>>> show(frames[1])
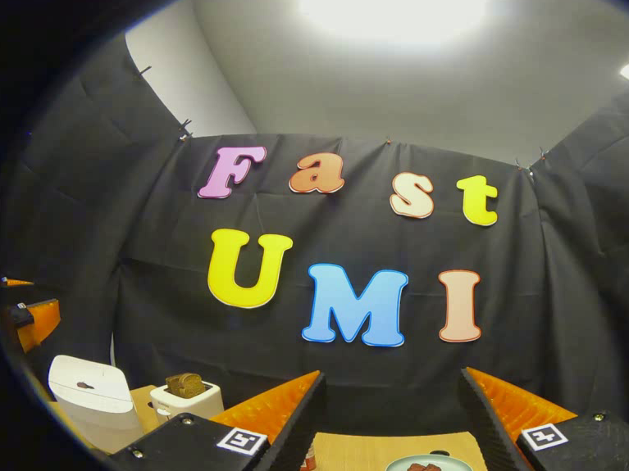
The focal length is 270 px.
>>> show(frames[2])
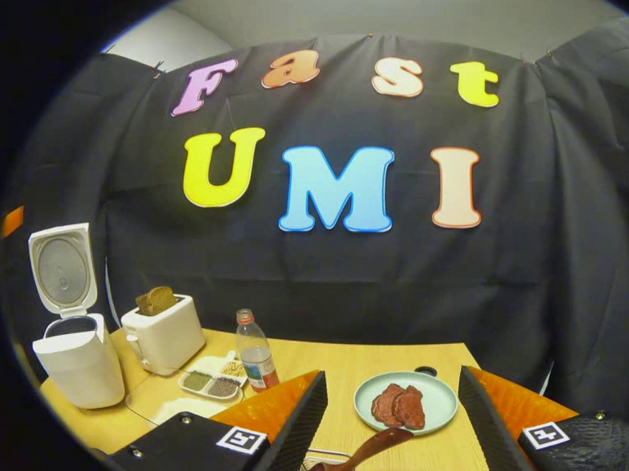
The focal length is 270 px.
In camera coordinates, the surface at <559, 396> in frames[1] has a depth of forty centimetres.
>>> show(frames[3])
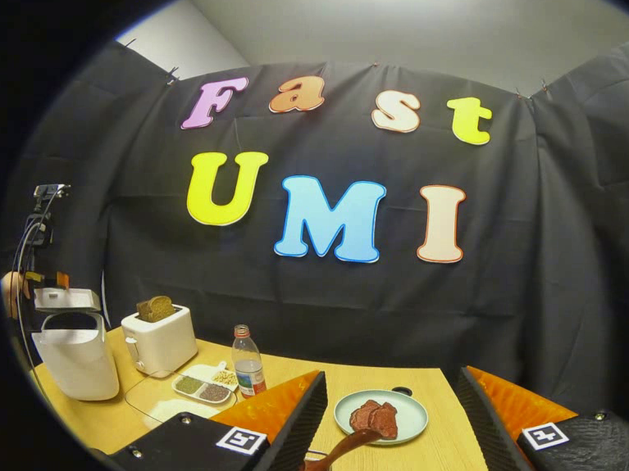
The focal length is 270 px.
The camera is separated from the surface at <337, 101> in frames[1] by two hundred twenty centimetres.
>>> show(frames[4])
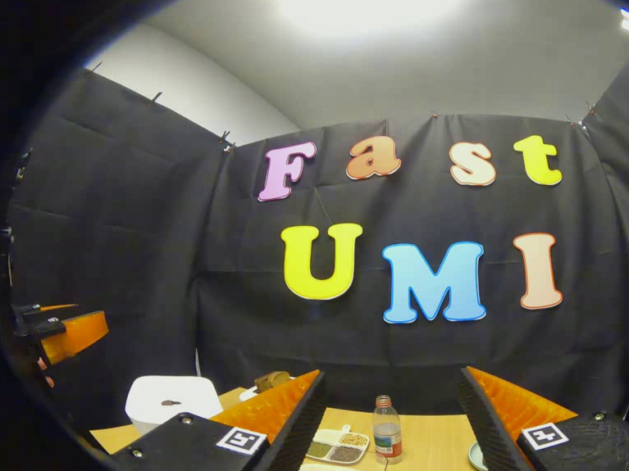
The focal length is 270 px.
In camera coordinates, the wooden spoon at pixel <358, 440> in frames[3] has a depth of twenty centimetres.
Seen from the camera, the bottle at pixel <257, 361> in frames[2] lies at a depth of forty-one centimetres.
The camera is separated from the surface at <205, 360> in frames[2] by fifty-seven centimetres.
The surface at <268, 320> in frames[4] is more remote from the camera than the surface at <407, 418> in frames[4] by forty-six centimetres.
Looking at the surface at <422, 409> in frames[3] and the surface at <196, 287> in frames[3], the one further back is the surface at <196, 287> in frames[3].
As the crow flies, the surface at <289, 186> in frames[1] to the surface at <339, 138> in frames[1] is thirty-six centimetres.
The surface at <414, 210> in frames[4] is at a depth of eighty-nine centimetres.
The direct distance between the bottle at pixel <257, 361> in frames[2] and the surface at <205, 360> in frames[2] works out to twenty-seven centimetres.
